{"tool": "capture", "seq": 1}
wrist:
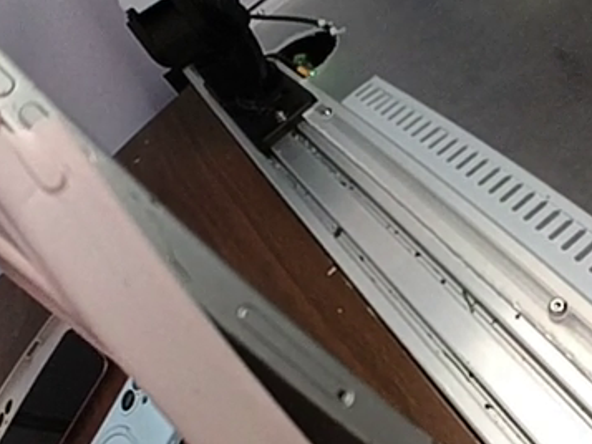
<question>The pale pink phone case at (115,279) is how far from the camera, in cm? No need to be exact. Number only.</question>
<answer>6</answer>
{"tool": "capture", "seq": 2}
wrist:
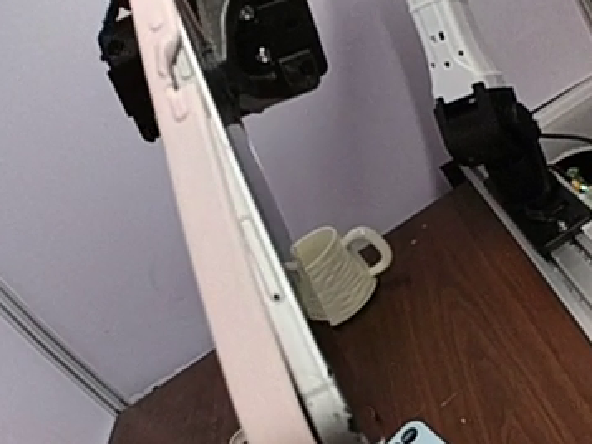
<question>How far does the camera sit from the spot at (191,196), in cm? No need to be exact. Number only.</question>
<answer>11</answer>
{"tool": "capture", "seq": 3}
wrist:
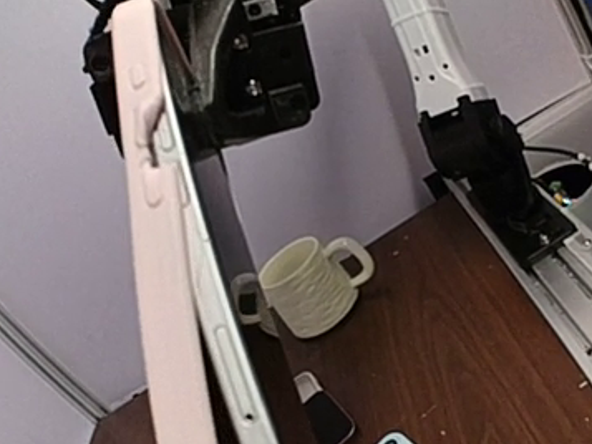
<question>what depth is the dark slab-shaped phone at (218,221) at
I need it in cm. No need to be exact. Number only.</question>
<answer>12</answer>
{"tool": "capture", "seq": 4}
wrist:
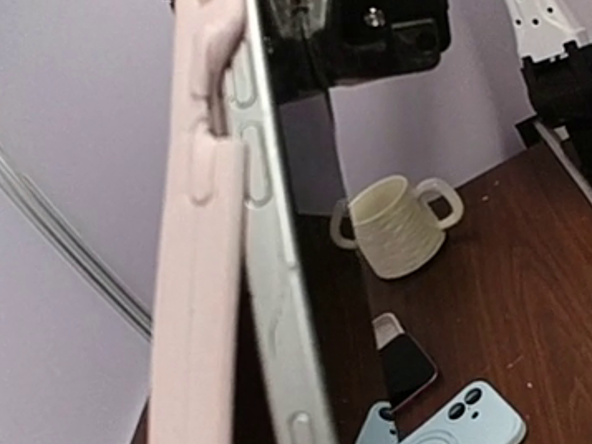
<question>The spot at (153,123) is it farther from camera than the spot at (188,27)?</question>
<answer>yes</answer>
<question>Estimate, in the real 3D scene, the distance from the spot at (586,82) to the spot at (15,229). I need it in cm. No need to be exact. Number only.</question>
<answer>84</answer>
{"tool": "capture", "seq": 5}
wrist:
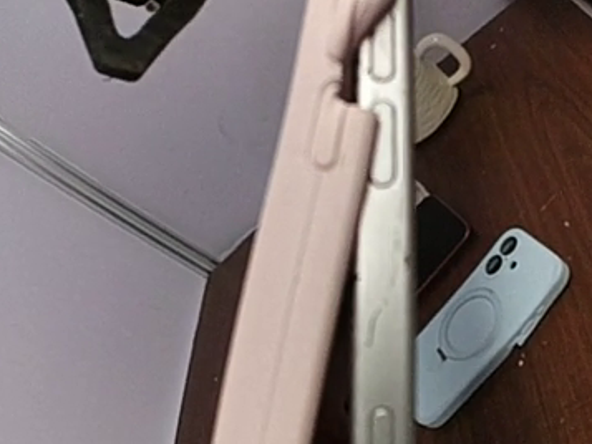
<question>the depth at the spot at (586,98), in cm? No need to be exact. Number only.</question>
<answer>42</answer>
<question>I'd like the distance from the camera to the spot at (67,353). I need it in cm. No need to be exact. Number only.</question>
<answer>73</answer>
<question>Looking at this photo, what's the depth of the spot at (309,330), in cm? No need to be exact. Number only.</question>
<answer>6</answer>
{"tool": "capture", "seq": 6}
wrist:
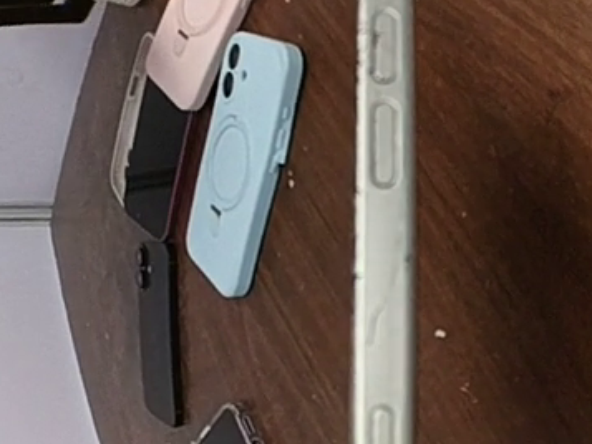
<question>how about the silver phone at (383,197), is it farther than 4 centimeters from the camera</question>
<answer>yes</answer>
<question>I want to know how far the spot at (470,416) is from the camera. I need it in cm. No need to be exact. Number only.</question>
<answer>20</answer>
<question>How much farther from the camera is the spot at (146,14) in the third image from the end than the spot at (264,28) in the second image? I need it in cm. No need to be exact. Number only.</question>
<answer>49</answer>
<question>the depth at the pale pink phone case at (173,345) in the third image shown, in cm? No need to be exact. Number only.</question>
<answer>10</answer>
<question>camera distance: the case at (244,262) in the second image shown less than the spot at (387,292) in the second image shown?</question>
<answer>yes</answer>
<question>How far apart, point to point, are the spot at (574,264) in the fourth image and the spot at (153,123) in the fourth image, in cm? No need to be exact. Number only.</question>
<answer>61</answer>
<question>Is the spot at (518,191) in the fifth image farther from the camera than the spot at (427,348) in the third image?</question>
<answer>no</answer>
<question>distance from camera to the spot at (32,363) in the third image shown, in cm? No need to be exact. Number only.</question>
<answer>89</answer>
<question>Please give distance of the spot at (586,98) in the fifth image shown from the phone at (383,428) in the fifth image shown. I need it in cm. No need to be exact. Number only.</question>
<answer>45</answer>
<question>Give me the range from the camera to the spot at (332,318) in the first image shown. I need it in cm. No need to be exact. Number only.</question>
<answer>34</answer>
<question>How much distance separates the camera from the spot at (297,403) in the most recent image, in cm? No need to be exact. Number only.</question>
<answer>29</answer>
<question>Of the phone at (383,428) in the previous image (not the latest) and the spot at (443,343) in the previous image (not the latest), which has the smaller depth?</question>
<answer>phone at (383,428) in the previous image (not the latest)</answer>
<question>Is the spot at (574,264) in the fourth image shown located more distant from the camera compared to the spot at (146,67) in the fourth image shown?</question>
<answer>no</answer>
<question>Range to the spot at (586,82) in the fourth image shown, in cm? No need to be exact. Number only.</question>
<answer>45</answer>
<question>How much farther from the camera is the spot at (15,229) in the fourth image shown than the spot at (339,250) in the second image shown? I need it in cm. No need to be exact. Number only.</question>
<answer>21</answer>
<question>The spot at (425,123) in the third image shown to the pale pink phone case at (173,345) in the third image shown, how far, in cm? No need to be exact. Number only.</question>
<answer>48</answer>
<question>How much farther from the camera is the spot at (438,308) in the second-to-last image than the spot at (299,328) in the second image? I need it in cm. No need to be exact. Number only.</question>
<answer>33</answer>
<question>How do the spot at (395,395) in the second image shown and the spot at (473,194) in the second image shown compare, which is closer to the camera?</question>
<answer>spot at (395,395) in the second image shown</answer>
